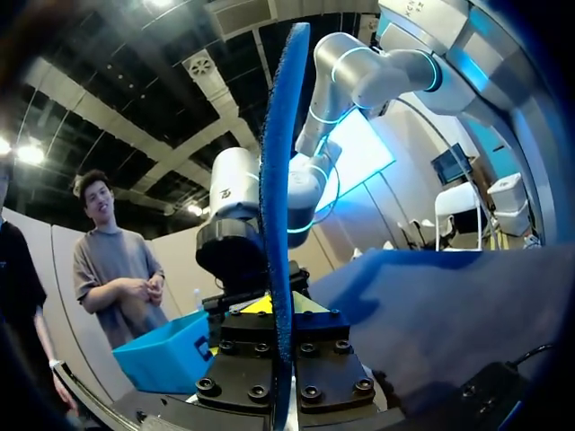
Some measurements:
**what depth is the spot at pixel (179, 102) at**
290 cm

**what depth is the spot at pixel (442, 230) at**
136 cm

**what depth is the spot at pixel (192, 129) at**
371 cm

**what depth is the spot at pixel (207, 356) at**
35 cm

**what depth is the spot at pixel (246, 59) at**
274 cm

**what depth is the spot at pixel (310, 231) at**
228 cm

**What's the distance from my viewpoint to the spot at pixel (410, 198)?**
194 cm

